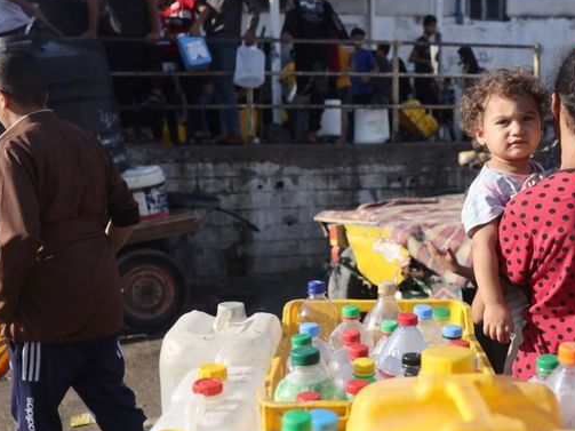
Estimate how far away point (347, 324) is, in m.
2.369
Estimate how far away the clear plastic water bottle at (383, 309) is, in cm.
256.4
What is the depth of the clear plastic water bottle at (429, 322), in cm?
237.9
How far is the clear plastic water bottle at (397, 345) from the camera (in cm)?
212.9
